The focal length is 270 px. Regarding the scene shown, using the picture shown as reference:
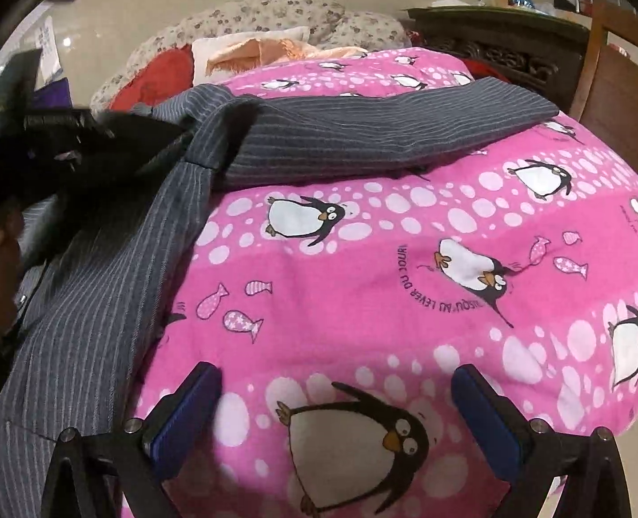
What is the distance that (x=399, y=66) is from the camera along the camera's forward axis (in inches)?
14.36

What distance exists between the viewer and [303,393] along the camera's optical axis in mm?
93

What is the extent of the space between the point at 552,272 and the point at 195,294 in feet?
0.65

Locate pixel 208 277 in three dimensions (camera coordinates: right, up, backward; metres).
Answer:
(-0.061, -0.009, -0.143)

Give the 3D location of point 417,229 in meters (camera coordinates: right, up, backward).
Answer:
(0.058, 0.018, -0.154)

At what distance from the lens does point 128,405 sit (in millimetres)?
92

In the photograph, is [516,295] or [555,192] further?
[555,192]

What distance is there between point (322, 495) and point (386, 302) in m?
0.09

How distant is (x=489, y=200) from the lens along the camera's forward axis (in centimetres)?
16.0

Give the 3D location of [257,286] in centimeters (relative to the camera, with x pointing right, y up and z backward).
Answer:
(-3.1, -1.4, -13.4)

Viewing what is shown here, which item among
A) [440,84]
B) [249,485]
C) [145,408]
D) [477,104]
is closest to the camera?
[249,485]

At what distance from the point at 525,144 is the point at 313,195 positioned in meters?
0.20

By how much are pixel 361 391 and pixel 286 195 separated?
143mm

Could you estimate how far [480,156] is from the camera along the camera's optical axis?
0.628 feet

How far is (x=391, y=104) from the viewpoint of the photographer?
264 millimetres

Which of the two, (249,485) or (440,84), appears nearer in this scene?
(249,485)

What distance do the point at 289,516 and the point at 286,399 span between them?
1.79 inches

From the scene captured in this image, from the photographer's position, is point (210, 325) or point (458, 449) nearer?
point (458, 449)

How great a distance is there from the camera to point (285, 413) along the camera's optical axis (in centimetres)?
8.8

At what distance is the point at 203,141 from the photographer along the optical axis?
17.5 cm

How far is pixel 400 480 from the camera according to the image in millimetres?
68

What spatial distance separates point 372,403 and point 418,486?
0.122 feet

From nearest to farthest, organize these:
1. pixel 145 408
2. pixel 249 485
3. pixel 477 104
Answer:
pixel 249 485 → pixel 145 408 → pixel 477 104
